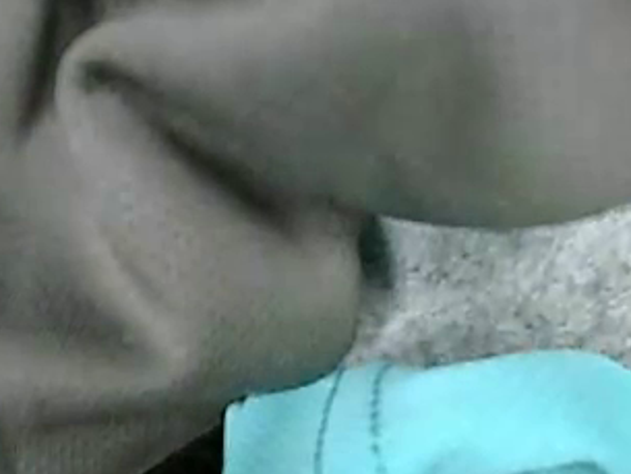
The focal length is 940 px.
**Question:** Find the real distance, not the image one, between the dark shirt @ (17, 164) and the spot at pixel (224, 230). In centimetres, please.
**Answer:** 2.4 cm.

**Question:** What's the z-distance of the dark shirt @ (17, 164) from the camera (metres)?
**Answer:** 0.106 m.

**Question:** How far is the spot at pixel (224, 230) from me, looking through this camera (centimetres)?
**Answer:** 10.4 cm.

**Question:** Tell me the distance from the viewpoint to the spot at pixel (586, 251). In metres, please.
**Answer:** 0.110 m.

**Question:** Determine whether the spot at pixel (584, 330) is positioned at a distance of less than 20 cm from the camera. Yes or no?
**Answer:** Yes.

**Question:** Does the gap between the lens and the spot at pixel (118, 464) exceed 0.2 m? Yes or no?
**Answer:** No.

